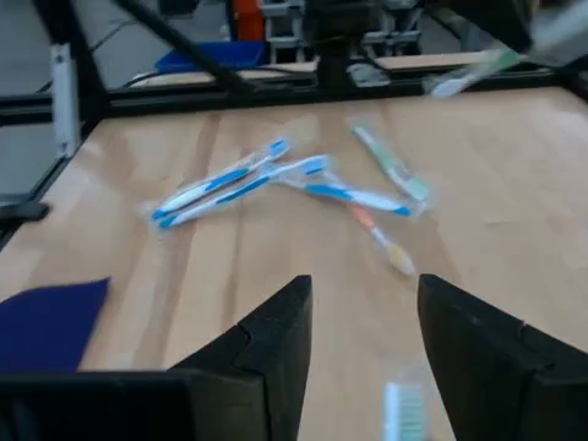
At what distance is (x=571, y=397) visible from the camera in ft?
0.15

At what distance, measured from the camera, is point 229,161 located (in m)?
0.49

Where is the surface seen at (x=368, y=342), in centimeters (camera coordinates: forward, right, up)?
(28.2, 5.4, -8.8)

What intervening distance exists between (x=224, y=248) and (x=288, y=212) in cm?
7.5

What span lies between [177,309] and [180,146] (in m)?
0.27

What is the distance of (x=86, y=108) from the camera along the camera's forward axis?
23.05 inches

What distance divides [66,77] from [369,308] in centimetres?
49.8

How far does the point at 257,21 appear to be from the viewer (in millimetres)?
2299

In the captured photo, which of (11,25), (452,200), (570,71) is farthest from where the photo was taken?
(11,25)

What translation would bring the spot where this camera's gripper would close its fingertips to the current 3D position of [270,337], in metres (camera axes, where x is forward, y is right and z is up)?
(-0.039, -0.023, -0.001)

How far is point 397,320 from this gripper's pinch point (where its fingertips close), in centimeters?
20.4

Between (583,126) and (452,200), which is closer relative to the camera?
(452,200)

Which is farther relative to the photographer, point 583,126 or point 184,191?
point 583,126

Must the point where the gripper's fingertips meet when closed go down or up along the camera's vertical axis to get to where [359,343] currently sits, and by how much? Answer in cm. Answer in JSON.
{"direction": "down", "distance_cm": 7.0}

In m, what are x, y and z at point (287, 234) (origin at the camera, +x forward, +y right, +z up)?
(0.380, -0.006, -0.013)

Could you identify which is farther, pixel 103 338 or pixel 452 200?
pixel 452 200

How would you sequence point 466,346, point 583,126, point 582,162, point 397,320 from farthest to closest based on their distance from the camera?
point 583,126, point 582,162, point 397,320, point 466,346

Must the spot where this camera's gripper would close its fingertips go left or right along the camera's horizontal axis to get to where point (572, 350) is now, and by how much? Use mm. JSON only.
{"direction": "right", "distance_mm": 26}

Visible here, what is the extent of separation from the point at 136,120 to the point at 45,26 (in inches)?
5.92

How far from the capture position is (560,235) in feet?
1.13

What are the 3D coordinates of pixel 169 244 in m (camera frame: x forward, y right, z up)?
(0.383, -0.116, -0.023)

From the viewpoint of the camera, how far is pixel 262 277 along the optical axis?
1.119 ft

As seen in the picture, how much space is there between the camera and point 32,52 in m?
3.43

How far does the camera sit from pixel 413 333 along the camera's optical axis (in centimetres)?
28.4

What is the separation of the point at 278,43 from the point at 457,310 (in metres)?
2.25

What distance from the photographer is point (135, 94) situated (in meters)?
0.63

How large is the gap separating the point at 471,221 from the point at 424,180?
77 mm
